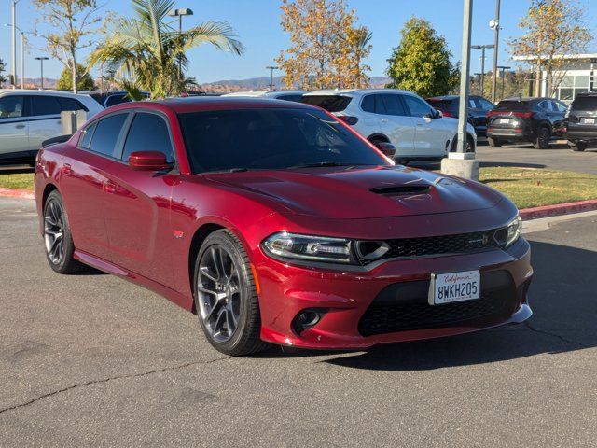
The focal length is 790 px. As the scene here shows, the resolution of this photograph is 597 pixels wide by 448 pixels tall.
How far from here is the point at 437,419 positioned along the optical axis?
11.8 ft

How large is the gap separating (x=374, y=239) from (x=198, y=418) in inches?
49.1

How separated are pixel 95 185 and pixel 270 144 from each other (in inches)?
57.5

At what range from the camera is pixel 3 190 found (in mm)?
13219

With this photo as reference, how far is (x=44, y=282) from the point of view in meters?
6.47

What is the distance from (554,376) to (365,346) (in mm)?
1047

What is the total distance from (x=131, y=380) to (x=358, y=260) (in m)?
1.35

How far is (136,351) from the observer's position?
15.2 feet

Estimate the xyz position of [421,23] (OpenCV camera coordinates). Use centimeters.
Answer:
(646, -1054, 4141)

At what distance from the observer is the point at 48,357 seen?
453cm

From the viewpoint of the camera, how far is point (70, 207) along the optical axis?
6.41m

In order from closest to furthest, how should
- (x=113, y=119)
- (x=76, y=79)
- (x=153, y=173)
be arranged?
(x=153, y=173), (x=113, y=119), (x=76, y=79)

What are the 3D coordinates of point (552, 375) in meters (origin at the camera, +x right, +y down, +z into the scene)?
(1.36, 0.81, 4.21)

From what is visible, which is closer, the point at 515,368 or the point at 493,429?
the point at 493,429

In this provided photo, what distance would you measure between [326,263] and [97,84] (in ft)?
220

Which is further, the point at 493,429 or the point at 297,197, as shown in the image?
the point at 297,197

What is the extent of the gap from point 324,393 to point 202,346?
1044 millimetres

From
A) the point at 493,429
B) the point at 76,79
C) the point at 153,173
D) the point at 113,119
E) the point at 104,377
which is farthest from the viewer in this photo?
the point at 76,79

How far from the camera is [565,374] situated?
4230mm

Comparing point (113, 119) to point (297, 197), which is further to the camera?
point (113, 119)

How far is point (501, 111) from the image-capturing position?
84.0 ft

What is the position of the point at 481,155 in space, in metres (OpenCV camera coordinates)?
(5.17, -1.93, 22.16)

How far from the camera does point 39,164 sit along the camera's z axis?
712cm
